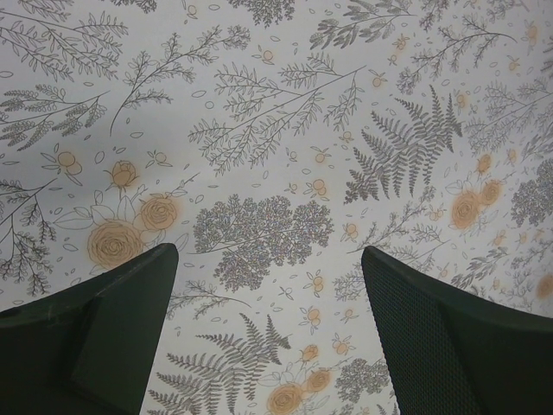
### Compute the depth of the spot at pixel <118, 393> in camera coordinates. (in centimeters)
~9.6 centimeters

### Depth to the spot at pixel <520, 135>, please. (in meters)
~0.390 meters

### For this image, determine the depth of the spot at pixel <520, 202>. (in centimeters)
~41.7 centimeters

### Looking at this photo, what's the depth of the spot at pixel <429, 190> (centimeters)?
~35.9 centimeters

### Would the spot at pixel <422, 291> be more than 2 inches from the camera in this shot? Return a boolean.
true

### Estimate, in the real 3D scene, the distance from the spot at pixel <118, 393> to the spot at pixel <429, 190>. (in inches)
~13.6 inches

